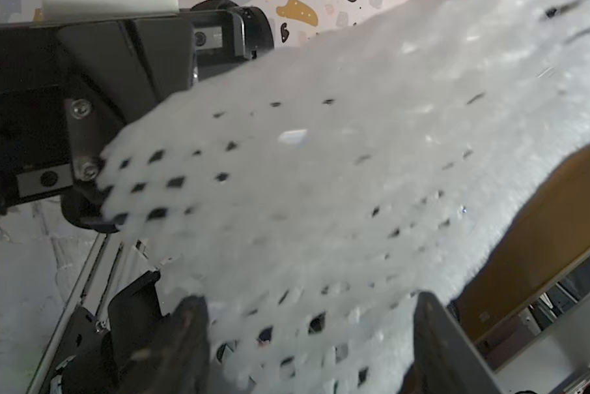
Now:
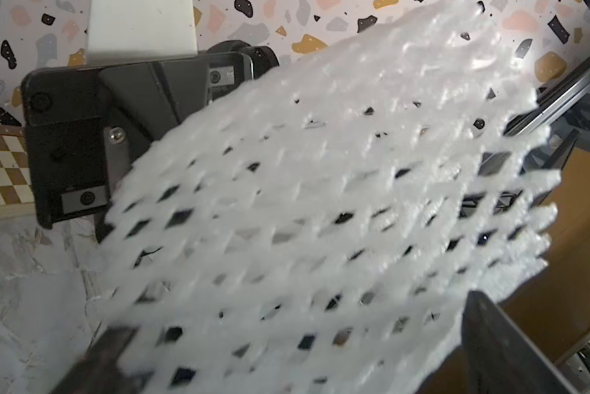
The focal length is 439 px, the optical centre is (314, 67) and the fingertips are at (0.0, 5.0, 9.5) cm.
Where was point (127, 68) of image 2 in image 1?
[93, 27]
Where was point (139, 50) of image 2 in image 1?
[106, 4]
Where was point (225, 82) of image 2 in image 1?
[212, 45]
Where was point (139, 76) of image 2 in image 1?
[107, 38]
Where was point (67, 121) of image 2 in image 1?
[18, 90]
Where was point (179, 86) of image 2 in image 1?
[156, 51]
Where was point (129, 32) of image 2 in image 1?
out of view
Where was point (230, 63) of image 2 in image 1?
[218, 23]
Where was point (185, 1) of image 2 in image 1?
out of view
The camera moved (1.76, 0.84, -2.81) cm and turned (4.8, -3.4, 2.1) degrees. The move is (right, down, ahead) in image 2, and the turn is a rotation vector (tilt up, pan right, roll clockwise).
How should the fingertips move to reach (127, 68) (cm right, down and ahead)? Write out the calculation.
In image 1: (93, 27)
Lens distortion: small
Without the rotation = (93, 27) rotated by (-4.8, 3.4, -2.1) degrees = (125, 72)
Shift in y = 72 - 68 = 4 px, too small to triangulate
Estimated depth ≈ 18.0 cm
Right of the camera = (x - centre x) · depth / focal length = (127 - 314) · 18.0 / 439 = -7.7 cm
Down from the camera = (y - centre y) · depth / focal length = (68 - 67) · 18.0 / 439 = 0.0 cm
Offset = (right, down, depth) - fingertips = (-7.7, 0.0, 18.0) - (0.0, 5.0, 9.5) = (-7.7, -5.0, 8.5) cm
Would the fingertips close on that exact spot? no
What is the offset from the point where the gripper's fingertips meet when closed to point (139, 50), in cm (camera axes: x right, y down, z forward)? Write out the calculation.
In image 1: (106, 4)
Lens distortion: small
Without the rotation = (106, 4) rotated by (-4.8, 3.4, -2.1) degrees = (137, 49)
Shift in x = 137 - 139 = -2 px, too small to triangulate
Estimated depth ≈ 19.7 cm
Right of the camera = (x - centre x) · depth / focal length = (139 - 314) · 19.7 / 439 = -7.9 cm
Down from the camera = (y - centre y) · depth / focal length = (50 - 67) · 19.7 / 439 = -0.8 cm
Offset = (right, down, depth) - fingertips = (-7.9, -0.8, 19.7) - (0.0, 5.0, 9.5) = (-7.9, -5.8, 10.2) cm
Would the fingertips close on that exact spot? no
